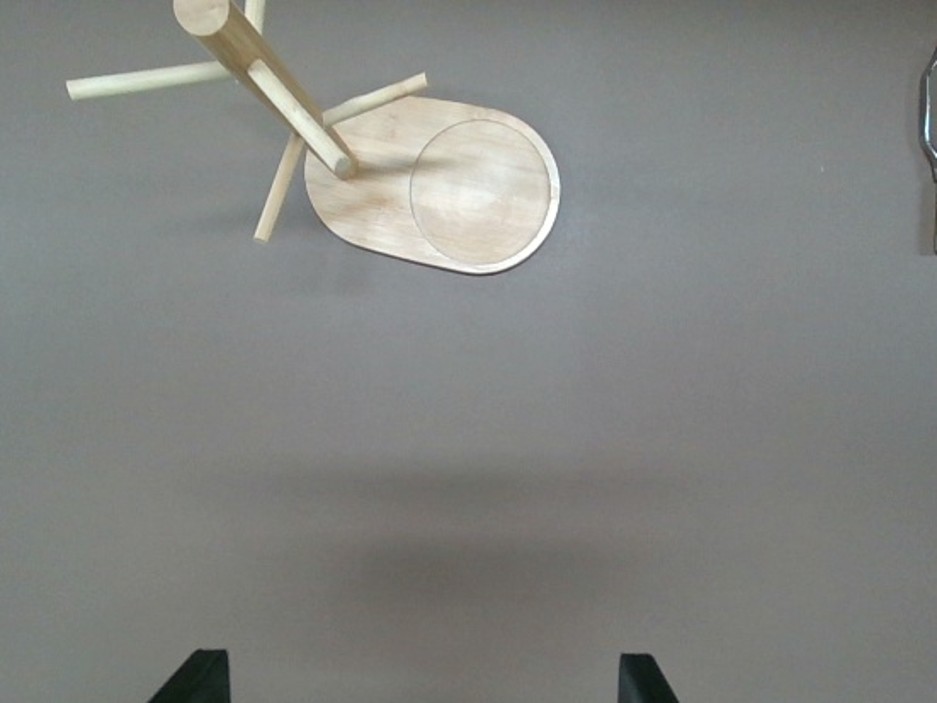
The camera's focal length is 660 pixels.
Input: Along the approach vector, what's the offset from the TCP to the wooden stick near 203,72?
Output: About 0.19 m.
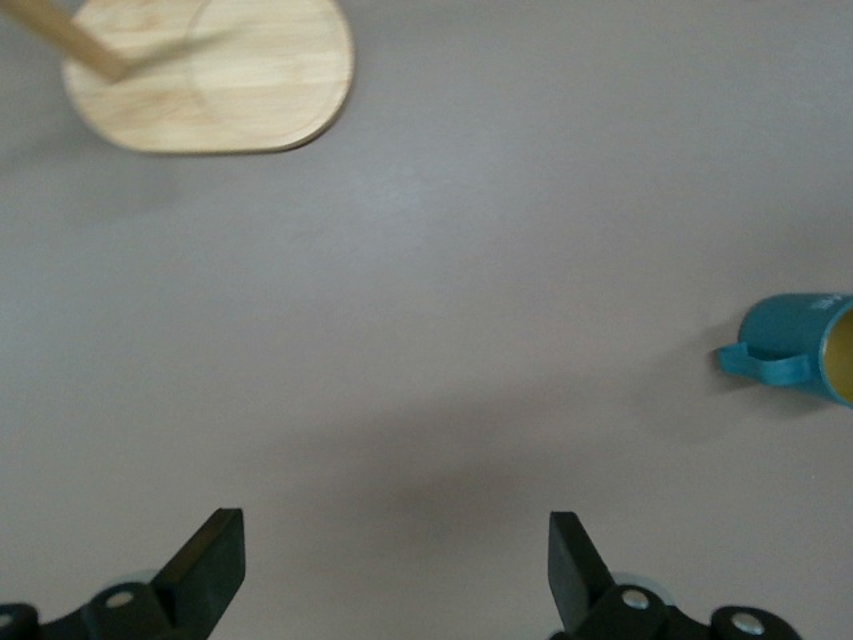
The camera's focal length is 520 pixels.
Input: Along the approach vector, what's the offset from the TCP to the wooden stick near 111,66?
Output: About 0.23 m.
